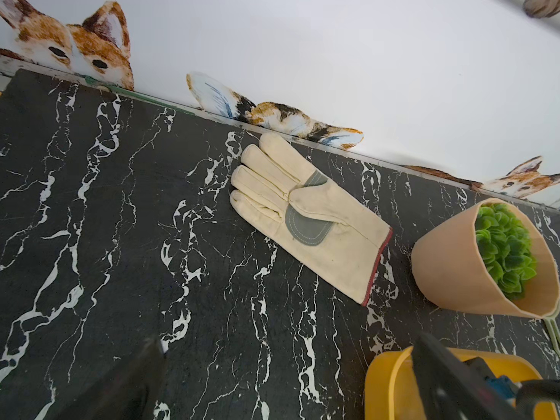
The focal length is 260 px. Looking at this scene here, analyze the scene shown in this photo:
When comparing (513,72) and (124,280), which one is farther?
(513,72)

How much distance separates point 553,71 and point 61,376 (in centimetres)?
63.2

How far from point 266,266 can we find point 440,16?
1.095 ft

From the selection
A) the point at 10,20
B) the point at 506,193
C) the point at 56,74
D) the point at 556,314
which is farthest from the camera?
the point at 506,193

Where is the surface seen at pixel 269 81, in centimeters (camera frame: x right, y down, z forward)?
(-1.4, -16.9, 35.6)

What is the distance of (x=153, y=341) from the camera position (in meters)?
0.089

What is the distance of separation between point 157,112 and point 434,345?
1.288 feet

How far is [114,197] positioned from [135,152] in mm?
61

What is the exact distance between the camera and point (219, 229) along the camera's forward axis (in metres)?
0.328

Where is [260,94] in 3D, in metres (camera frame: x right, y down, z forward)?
(-0.028, -0.161, 0.377)

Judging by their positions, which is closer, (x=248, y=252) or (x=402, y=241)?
(x=248, y=252)

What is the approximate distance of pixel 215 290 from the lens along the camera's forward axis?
0.302 m

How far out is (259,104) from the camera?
394 mm

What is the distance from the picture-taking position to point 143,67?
1.154 ft

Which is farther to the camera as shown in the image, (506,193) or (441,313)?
(506,193)

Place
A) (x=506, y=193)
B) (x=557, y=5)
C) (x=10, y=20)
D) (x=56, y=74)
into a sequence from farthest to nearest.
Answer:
(x=506, y=193), (x=56, y=74), (x=10, y=20), (x=557, y=5)

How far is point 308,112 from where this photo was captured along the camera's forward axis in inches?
15.79

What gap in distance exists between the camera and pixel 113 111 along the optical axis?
343 mm

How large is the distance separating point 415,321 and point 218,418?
0.280 m

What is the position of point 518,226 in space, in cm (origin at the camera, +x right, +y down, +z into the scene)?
(29.9, 1.9, 30.7)

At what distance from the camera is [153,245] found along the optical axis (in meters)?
0.300

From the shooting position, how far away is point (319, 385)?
0.977ft
